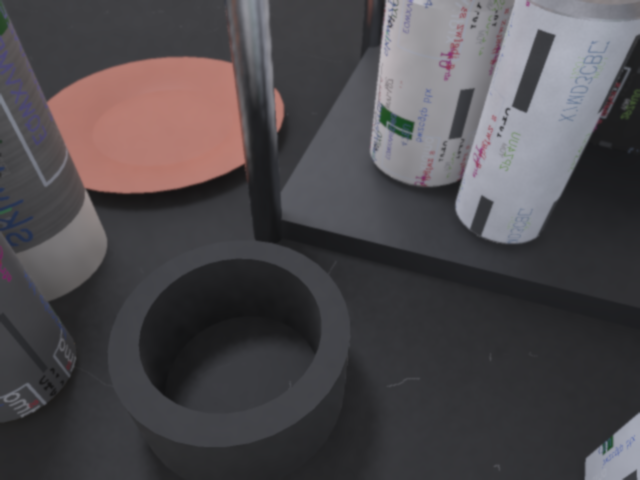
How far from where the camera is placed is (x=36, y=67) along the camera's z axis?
45.5 centimetres

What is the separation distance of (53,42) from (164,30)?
11.2 centimetres

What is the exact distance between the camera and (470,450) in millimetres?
213

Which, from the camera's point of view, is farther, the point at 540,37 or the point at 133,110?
the point at 133,110

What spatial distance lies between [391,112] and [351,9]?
0.34 metres

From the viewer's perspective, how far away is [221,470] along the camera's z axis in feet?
0.60

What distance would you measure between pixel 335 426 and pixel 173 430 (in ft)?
0.26

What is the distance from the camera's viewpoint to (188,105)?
404mm

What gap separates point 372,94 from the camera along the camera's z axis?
39.6 cm

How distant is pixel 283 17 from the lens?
546 millimetres

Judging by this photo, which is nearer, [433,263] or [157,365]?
[157,365]

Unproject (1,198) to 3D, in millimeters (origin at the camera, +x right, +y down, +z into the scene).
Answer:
(-145, -19, 217)

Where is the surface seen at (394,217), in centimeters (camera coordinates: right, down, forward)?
(4.6, -1.4, 29.3)

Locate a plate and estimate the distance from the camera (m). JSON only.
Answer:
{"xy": [153, 124], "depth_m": 0.383}

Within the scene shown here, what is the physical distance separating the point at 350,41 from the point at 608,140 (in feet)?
0.91

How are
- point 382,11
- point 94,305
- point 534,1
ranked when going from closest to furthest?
point 534,1
point 94,305
point 382,11

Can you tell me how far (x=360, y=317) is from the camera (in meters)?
0.26

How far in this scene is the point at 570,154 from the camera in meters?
0.23
